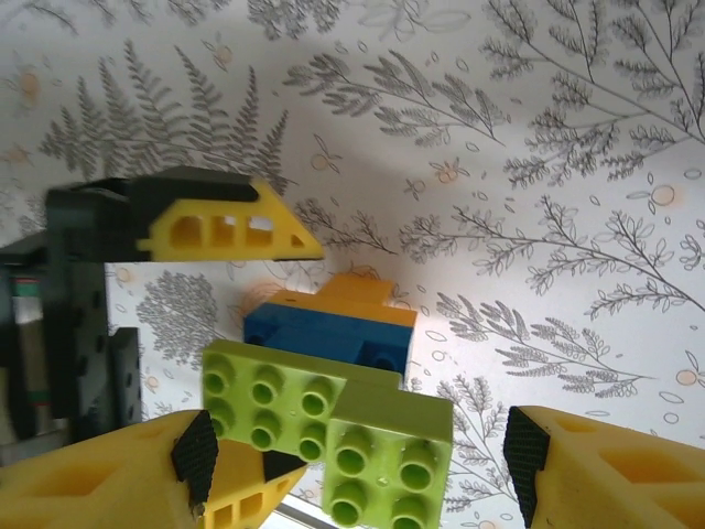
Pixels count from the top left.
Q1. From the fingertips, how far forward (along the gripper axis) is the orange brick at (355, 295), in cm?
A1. About 10.7 cm, forward only.

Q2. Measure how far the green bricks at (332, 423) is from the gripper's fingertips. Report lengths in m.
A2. 0.019 m away.

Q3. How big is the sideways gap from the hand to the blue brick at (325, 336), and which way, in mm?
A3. Close to 12 mm left.

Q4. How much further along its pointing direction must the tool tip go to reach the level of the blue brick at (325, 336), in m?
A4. About 0.061 m along the axis.

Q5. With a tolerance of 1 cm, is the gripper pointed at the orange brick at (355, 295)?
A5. no

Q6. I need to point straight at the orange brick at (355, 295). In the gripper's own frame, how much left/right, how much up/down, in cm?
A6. It's 0.1 cm left and 2.7 cm down.

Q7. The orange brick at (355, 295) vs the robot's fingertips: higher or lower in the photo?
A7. In the photo, the orange brick at (355, 295) appears higher than the robot's fingertips.

